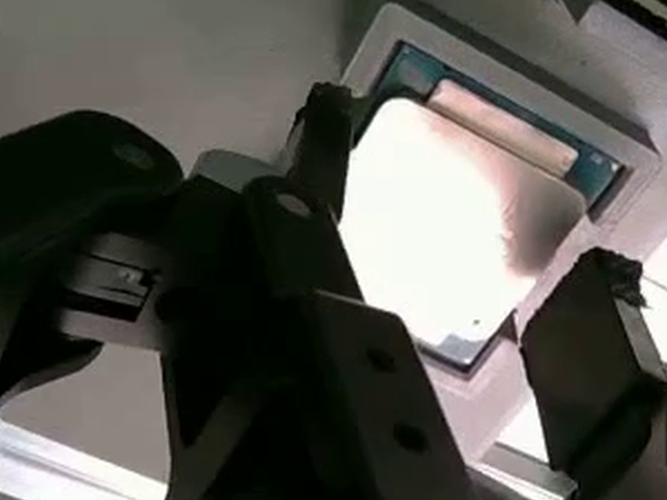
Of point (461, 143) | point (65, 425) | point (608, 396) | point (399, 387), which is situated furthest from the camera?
point (65, 425)

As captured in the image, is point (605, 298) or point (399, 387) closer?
point (399, 387)

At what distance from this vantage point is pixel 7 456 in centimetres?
23.2

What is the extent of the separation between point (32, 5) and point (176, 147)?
0.117 feet

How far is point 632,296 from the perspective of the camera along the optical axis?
137 mm

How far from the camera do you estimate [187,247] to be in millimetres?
103

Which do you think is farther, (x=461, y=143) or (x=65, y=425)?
(x=65, y=425)

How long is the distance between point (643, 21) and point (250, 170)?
0.065 m

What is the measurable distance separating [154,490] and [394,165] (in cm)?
12.5

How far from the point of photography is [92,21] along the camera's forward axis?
16.4 cm

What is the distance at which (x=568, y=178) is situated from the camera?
0.159 metres

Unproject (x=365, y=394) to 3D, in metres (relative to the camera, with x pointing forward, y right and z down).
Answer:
(0.080, 0.003, 0.013)

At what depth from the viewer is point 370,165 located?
15.8 cm

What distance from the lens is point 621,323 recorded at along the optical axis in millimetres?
130

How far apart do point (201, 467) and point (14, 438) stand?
0.148 meters

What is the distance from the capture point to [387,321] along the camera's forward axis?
0.094 metres

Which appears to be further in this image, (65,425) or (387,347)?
(65,425)

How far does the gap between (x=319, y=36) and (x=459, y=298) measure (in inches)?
2.20

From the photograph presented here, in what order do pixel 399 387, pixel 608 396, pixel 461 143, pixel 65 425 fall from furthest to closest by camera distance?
pixel 65 425 → pixel 461 143 → pixel 608 396 → pixel 399 387

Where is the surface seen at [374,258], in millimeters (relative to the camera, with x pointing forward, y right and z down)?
(168, 8, 2)

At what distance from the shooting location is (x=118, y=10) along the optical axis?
0.162 metres

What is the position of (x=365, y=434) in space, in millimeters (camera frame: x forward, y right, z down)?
(76, 3, 16)
